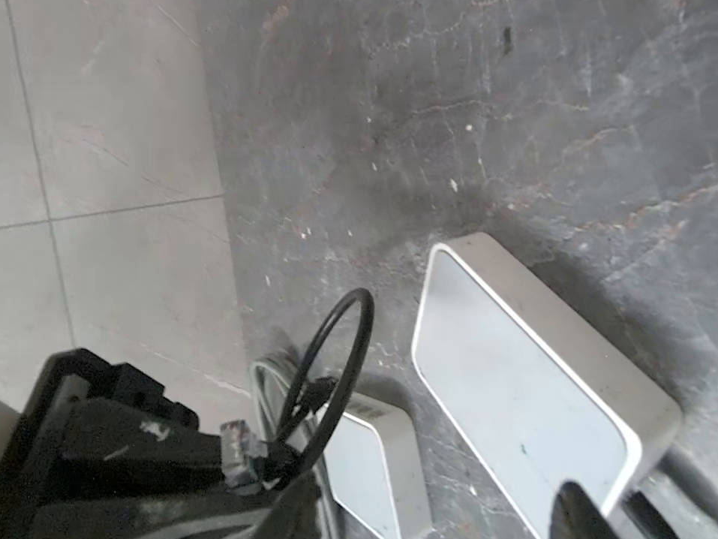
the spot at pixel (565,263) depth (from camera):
0.171 m
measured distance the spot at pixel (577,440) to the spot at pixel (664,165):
0.083 m
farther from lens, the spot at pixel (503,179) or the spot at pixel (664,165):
The spot at pixel (503,179)
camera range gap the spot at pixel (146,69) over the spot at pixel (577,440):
0.504 m
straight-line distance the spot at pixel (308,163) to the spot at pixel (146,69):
0.401 m
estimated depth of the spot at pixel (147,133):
0.671 m
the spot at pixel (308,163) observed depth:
0.370 m
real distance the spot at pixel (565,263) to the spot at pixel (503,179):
0.040 m
